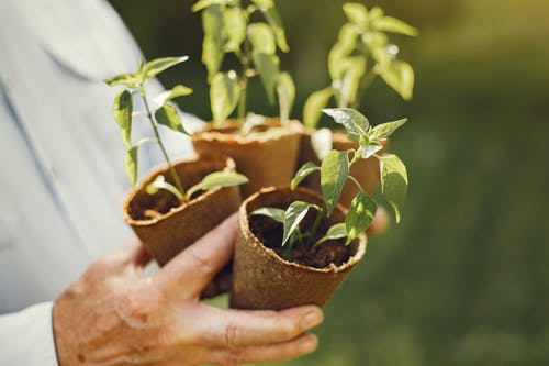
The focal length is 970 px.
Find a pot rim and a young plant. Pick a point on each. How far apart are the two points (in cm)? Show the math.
Pot rim: at (292, 264), depth ≈ 55.1 cm
Young plant: at (337, 181), depth ≈ 50.3 cm
Gap in the image plane ≈ 5.2 cm
Depth gap = 55.1 - 50.3 = 4.8 cm
Distance = sqrt(gap in the image plane^2 + depth gap^2) = sqrt(5.2^2 + 4.8^2) = 7.1 cm
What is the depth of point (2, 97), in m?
0.699
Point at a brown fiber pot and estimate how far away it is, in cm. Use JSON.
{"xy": [278, 272], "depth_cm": 56.1}
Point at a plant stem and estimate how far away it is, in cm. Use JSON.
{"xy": [161, 145], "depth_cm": 57.4}
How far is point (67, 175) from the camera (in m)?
0.739
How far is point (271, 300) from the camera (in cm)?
59.0
